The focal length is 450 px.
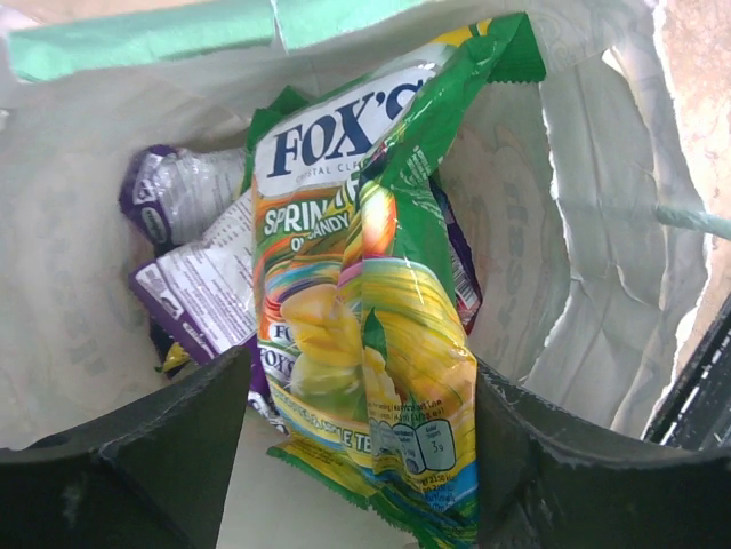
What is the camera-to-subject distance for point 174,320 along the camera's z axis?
8.60 inches

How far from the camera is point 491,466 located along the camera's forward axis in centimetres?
9.2

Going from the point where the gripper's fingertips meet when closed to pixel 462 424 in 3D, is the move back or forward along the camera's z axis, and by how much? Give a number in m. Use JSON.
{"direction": "back", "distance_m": 0.033}

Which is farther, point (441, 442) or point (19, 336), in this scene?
point (19, 336)

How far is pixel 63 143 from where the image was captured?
16.4 centimetres

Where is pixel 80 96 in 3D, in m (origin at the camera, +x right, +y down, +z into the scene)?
(-0.098, -0.061, 0.148)

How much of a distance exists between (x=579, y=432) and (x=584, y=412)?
0.058 meters

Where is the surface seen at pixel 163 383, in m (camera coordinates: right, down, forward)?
(-0.117, 0.060, 0.250)

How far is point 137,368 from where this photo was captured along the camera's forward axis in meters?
0.231

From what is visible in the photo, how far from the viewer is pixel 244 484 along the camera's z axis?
214 mm

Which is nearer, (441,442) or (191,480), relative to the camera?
(191,480)

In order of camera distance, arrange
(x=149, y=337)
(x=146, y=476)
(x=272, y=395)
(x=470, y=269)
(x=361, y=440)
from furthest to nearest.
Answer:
(x=149, y=337)
(x=470, y=269)
(x=272, y=395)
(x=361, y=440)
(x=146, y=476)

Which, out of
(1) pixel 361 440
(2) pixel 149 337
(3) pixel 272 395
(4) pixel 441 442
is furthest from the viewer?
(2) pixel 149 337

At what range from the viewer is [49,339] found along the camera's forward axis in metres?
0.180

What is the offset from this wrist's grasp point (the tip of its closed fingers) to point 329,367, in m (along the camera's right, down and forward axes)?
(-0.007, 0.008, 0.015)

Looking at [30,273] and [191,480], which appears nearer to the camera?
[191,480]

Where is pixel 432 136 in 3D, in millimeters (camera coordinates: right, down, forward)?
(18, -41, 129)

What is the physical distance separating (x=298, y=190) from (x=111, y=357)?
0.423ft

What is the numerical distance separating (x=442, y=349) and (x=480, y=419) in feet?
0.068

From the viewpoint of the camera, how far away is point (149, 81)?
0.165 m

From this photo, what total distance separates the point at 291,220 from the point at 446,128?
2.78 inches

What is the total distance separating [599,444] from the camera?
2.61 inches

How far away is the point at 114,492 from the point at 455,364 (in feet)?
0.263

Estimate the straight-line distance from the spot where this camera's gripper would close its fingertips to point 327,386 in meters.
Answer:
0.025

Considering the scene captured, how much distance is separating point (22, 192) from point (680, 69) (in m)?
0.470

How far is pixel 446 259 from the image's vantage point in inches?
5.05

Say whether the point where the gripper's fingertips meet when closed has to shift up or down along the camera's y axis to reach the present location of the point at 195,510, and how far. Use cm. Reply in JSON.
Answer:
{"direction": "down", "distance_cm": 2.6}
